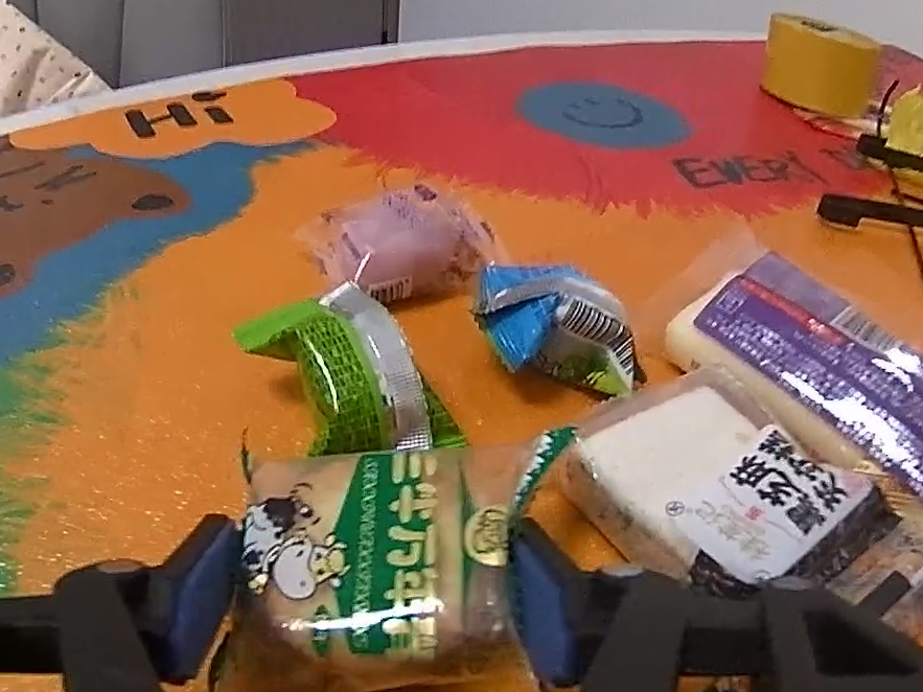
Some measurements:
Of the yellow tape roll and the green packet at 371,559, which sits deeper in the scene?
The yellow tape roll.
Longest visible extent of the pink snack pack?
5.4 cm.
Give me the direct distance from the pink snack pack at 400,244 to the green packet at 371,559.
11.9 cm.
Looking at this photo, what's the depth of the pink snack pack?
23.6 cm.
